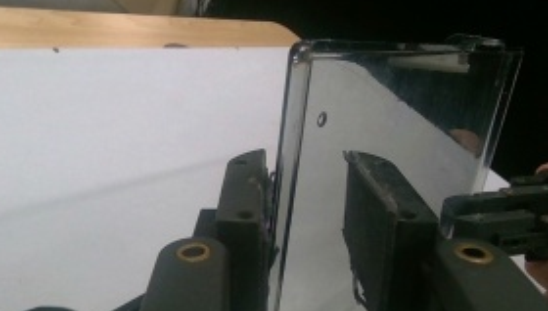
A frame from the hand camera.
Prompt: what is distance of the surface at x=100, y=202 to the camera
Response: Approximately 23.4 cm

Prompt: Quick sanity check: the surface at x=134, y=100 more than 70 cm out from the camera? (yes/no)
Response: No

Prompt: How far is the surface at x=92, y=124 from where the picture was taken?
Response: Approximately 28.3 cm

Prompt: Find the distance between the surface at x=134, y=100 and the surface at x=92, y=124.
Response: Approximately 4.7 cm

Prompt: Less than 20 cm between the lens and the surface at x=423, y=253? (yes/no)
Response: Yes

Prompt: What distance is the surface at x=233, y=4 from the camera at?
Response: Approximately 146.0 cm

